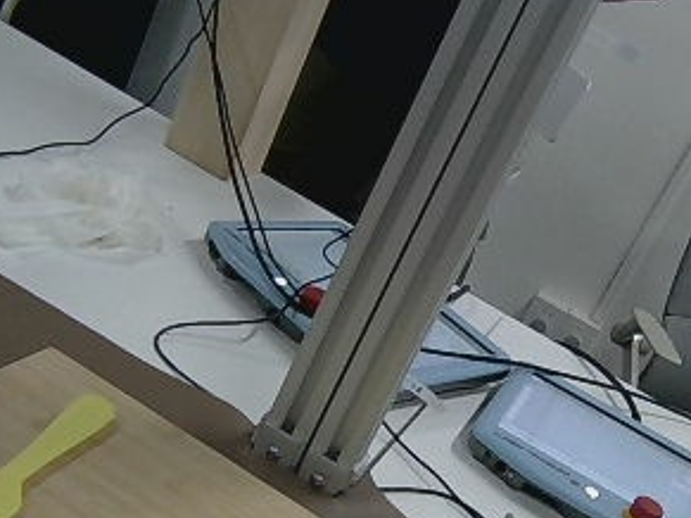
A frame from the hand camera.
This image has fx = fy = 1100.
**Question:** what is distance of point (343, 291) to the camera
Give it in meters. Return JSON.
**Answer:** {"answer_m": 0.629}

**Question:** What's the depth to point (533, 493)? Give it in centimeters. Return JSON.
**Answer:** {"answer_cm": 97.8}

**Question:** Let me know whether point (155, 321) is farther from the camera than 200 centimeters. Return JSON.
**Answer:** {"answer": false}

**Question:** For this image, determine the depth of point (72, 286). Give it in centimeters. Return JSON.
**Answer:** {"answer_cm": 98.9}

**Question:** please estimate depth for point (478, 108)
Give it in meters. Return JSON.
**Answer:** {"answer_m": 0.577}

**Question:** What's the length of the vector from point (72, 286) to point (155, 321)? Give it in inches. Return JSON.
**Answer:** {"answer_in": 3.1}

